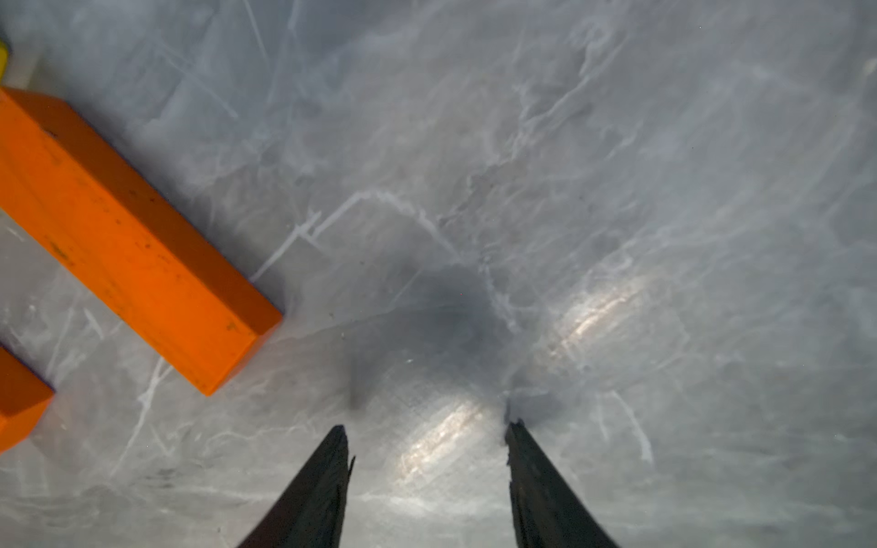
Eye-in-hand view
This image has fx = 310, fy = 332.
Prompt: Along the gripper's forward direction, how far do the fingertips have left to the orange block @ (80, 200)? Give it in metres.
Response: Roughly 0.019 metres.

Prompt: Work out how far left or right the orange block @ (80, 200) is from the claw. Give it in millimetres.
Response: Left 95 millimetres.

